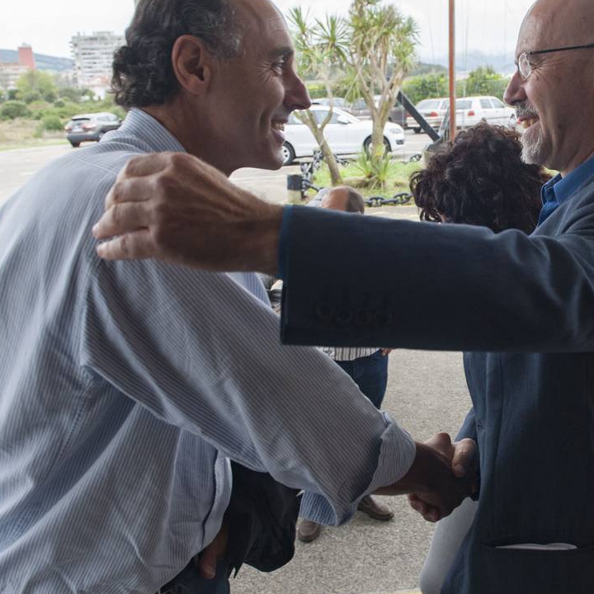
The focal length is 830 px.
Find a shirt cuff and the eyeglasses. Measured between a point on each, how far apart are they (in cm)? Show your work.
Shirt cuff: pixel (379, 478), depth ≈ 90.5 cm
Eyeglasses: pixel (528, 54), depth ≈ 98.5 cm
Difference in the image plane ≈ 51.0 cm
Depth difference = 98.5 - 90.5 = 8.0 cm
Total distance = √(difference in the image plane² + depth difference²) = √(51.0² + 8.0²) = 51.6 cm
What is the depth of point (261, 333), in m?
0.82
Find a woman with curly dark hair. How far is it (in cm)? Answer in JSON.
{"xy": [491, 204], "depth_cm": 192.0}
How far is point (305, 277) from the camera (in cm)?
63.5
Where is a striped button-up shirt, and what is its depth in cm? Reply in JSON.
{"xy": [127, 402], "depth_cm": 87.7}
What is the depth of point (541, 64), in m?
0.97
